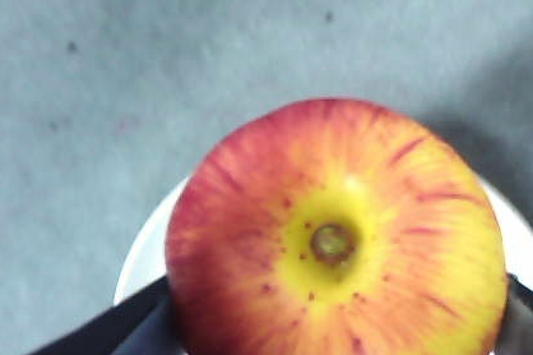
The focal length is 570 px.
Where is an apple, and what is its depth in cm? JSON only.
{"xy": [334, 249], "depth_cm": 10.5}
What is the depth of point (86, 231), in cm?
28.1
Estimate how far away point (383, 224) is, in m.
0.10
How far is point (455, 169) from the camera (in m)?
0.11
